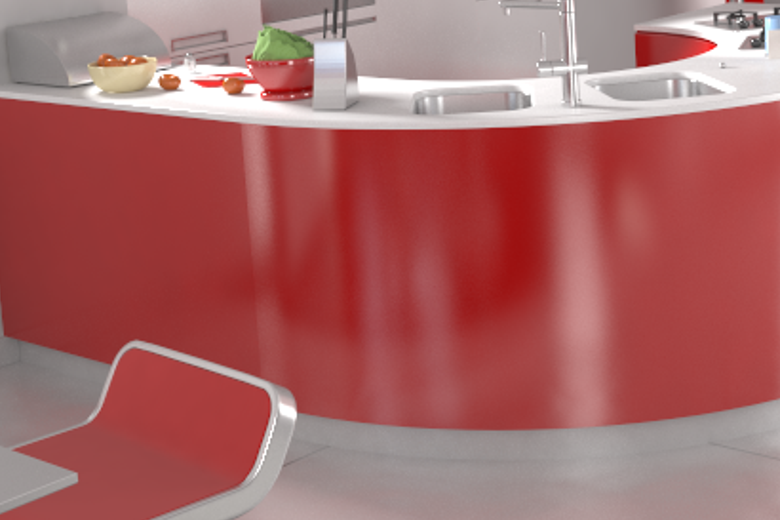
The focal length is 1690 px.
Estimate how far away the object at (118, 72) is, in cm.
495.8
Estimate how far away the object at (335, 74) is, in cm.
440.7
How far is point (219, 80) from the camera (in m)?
5.007
